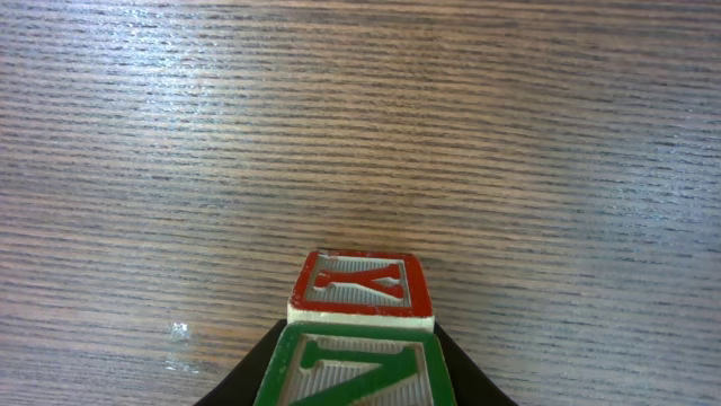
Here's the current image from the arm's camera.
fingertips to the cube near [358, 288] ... 0.021m
